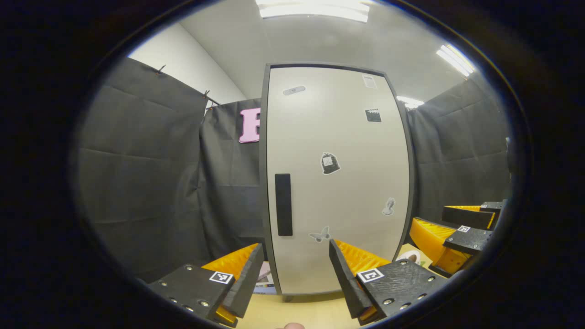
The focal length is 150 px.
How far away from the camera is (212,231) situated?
0.89m

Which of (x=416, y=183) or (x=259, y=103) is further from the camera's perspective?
(x=259, y=103)

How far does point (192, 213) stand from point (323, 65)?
1.21 m

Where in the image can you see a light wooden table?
(297, 313)

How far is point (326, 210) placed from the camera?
316 mm

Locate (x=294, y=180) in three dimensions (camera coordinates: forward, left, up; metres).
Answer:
(0.323, -0.007, -0.035)

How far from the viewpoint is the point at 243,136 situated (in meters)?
1.08

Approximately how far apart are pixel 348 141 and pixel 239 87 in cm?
291.0

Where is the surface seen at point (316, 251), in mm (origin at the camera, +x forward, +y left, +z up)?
(308, -63, -242)

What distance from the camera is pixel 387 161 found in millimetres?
321

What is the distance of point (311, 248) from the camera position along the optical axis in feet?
1.01

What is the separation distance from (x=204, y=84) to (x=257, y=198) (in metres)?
1.76

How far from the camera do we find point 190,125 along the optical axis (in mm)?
928

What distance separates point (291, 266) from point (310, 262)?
51 millimetres

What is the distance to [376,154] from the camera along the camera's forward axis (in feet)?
1.06

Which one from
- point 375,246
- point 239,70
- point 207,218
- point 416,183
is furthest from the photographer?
point 239,70

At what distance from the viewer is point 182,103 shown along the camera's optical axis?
813mm

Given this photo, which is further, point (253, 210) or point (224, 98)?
point (224, 98)
